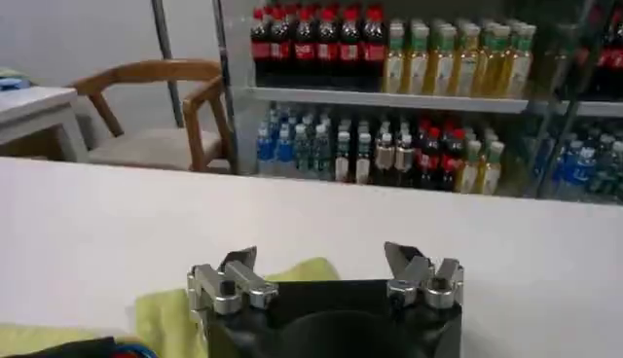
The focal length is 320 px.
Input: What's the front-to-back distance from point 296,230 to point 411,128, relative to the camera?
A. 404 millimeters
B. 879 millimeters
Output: B.
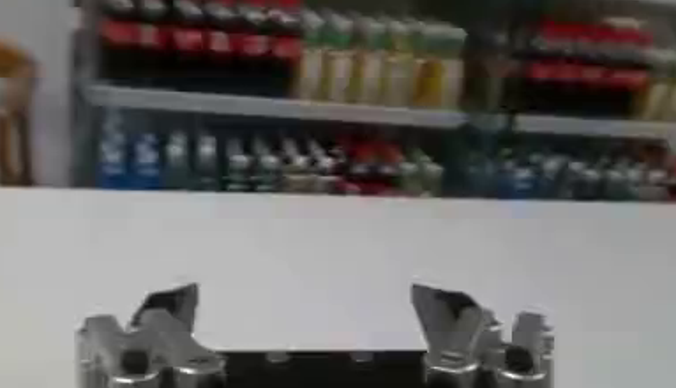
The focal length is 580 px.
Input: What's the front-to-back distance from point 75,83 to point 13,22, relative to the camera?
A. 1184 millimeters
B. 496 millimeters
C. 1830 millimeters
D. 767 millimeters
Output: B.
